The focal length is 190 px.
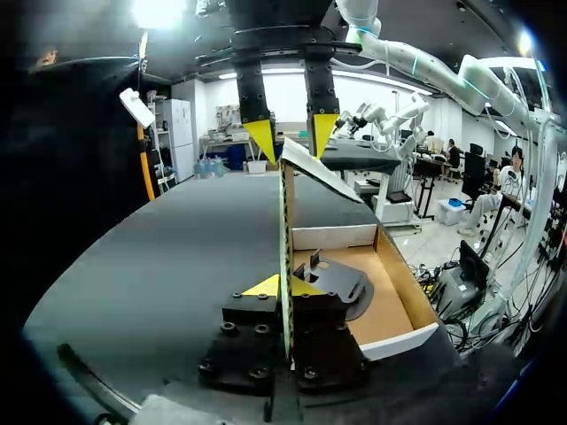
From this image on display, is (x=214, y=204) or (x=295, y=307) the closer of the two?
(x=295, y=307)

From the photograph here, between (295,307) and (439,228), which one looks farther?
(439,228)

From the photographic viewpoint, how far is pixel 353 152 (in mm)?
1462

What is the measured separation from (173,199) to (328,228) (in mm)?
516

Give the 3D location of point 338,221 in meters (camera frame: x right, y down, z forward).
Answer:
(0.113, 0.029, 0.381)

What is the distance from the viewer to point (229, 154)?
432.9cm

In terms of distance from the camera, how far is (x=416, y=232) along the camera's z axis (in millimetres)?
1649

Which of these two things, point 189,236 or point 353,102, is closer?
point 189,236

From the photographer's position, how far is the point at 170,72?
120.14 inches

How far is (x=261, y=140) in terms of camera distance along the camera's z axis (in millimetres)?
133

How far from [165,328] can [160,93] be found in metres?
5.343

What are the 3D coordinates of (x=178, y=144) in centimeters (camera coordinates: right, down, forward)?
(-234.2, -139.6, 347.7)

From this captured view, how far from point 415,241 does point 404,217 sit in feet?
0.911

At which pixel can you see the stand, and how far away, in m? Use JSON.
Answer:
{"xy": [341, 282], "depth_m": 0.199}

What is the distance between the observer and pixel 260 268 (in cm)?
25.8

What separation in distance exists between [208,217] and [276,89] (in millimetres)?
4793

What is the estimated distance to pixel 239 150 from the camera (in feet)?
14.087

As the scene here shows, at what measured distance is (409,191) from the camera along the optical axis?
5.891ft
